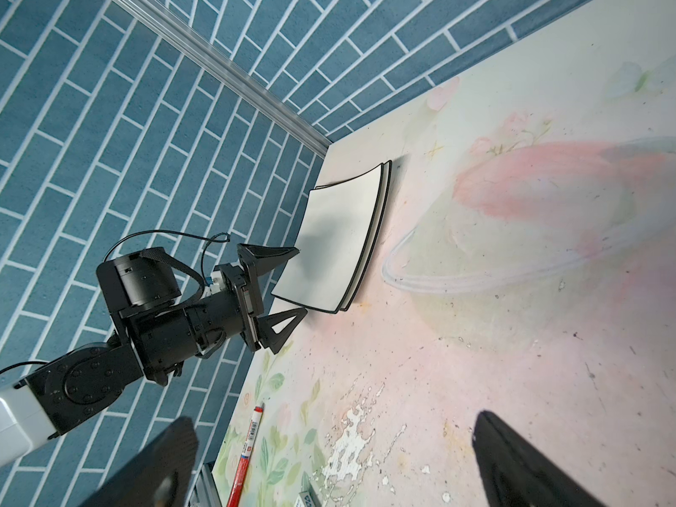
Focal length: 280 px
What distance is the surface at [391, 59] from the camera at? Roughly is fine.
Approximately 47 cm.
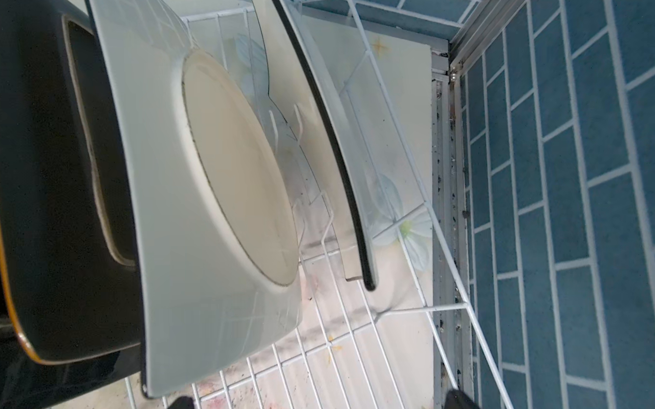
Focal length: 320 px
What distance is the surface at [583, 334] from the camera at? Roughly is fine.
Approximately 28 cm.
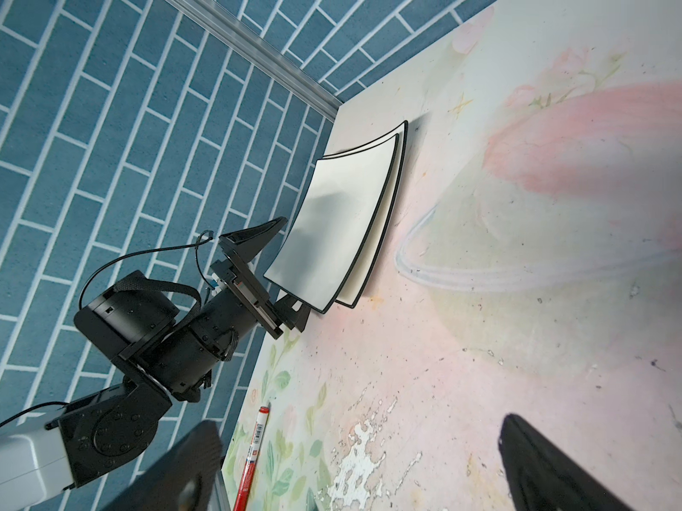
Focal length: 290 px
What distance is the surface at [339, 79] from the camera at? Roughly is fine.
Approximately 58 cm.
